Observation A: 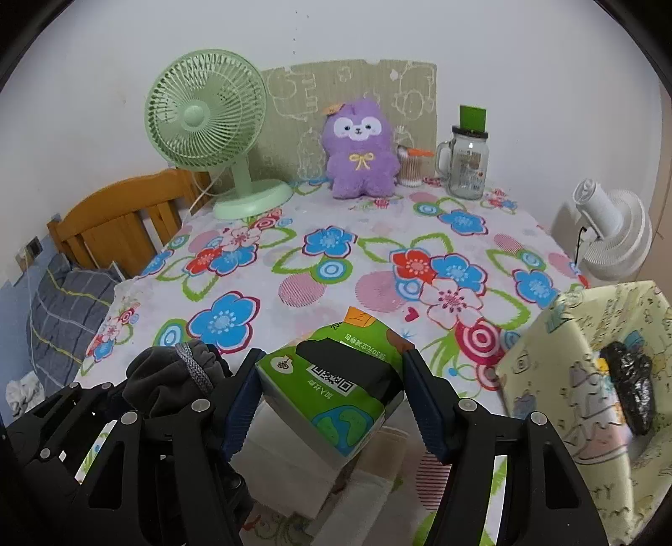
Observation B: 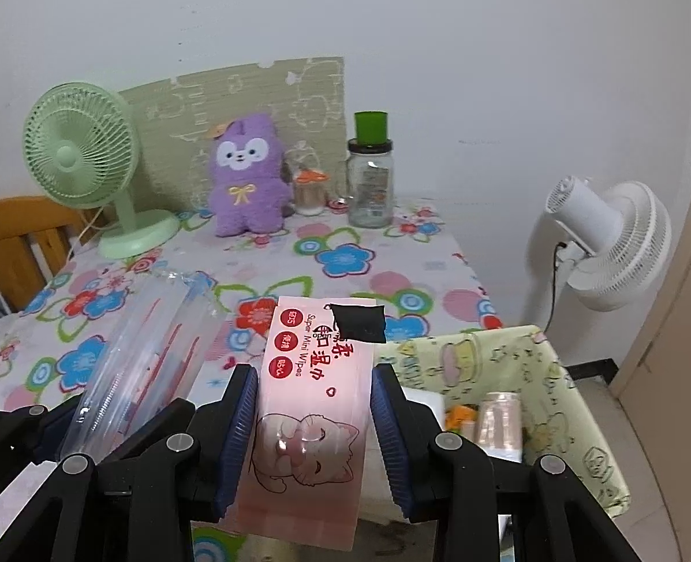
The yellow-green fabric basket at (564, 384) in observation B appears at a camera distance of eight inches.
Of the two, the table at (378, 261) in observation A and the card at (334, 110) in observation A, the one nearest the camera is the table.
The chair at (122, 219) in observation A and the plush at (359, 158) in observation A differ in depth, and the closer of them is the plush.
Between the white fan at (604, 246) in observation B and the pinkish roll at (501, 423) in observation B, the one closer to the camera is the pinkish roll.
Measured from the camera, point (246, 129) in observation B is twenty-three inches away.
